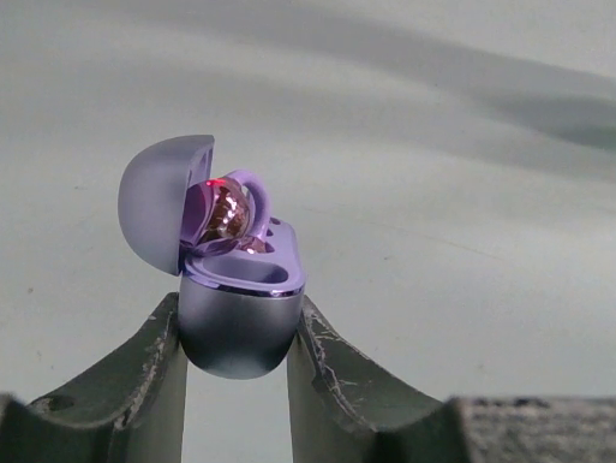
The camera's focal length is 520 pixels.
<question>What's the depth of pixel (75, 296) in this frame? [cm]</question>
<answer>40.0</answer>
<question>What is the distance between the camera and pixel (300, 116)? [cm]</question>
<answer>51.2</answer>
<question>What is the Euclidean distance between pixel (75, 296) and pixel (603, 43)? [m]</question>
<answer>0.587</answer>
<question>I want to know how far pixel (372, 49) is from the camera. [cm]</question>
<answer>56.5</answer>
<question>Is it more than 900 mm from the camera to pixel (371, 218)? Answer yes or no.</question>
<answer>no</answer>
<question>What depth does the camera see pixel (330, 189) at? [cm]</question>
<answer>46.7</answer>
